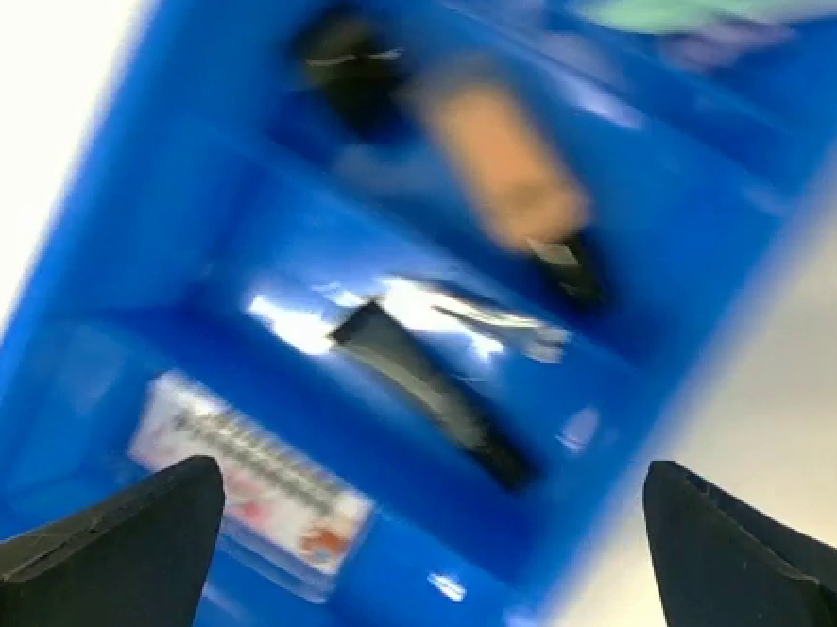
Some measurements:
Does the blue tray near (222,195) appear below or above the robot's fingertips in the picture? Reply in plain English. In the picture, the blue tray near (222,195) is above the robot's fingertips.
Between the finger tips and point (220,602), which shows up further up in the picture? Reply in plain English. In the picture, the finger tips appear further up.
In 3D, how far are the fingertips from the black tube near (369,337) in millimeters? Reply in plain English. Straight-line range from the fingertips to the black tube near (369,337): 145 mm.
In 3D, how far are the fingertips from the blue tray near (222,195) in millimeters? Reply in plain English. Straight-line range from the fingertips to the blue tray: 192 mm.
